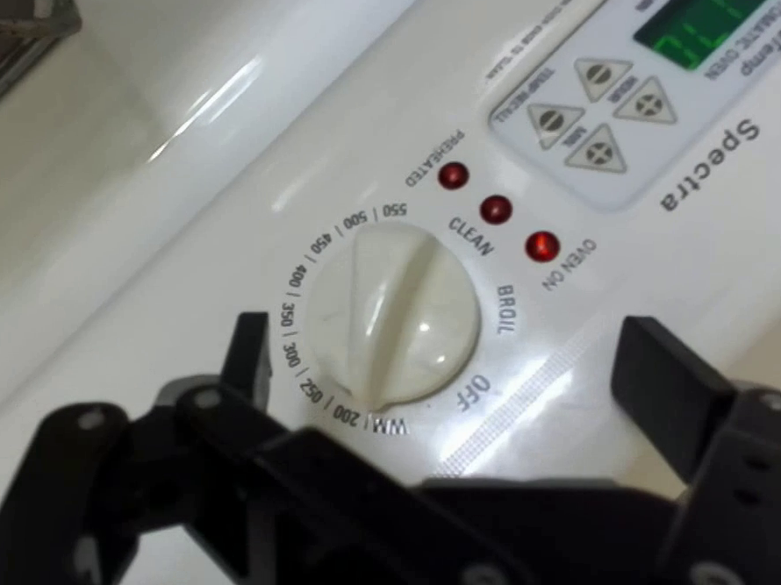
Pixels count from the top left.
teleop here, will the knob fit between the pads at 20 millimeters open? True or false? false
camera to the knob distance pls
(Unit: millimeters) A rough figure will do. 182 millimeters
